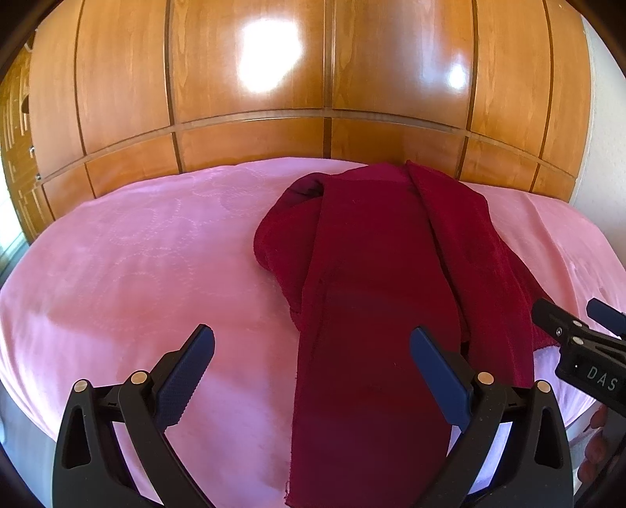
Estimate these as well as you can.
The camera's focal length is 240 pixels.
Query: What's the 3D distance the surface at (343, 174) to the surface at (288, 248) in centimeters?
Result: 21.1 centimeters.
Query: So how far away from us is the surface at (180, 83) in this picture in centimeters?
Result: 39.7 centimeters.
Query: Tell which is farther away: the surface at (169, 407) or the surface at (250, 256).
Result: The surface at (250, 256).
Query: Is the camera more than 17 centimeters away from the surface at (288, 248)? Return a boolean.
Result: True
Query: Can you tell how far the surface at (343, 174) is from the camera in centimeters?
Result: 39.5 centimeters.
Query: Say the depth of the surface at (384, 267). Use centimeters.
Result: 21.1 centimeters.
Query: So how far away from us is the surface at (218, 98) in this picture in centimeters?
Result: 44.2 centimeters.
